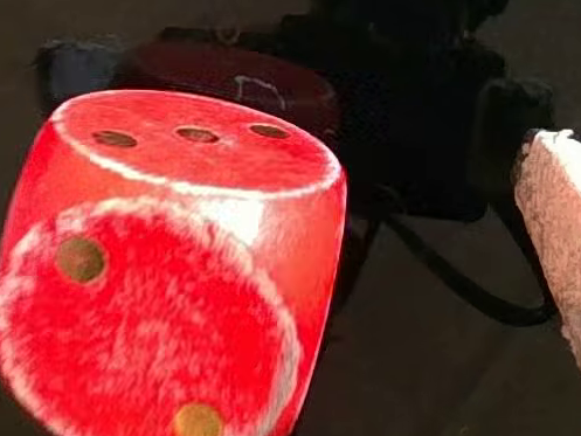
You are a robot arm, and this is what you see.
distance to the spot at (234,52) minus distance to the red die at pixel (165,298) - 4.7 cm.
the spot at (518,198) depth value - 15.1 cm.
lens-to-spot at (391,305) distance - 16.5 cm.
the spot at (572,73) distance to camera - 14.7 cm.
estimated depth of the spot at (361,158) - 15.4 cm.
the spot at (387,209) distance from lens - 15.8 cm.
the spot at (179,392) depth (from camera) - 10.6 cm.
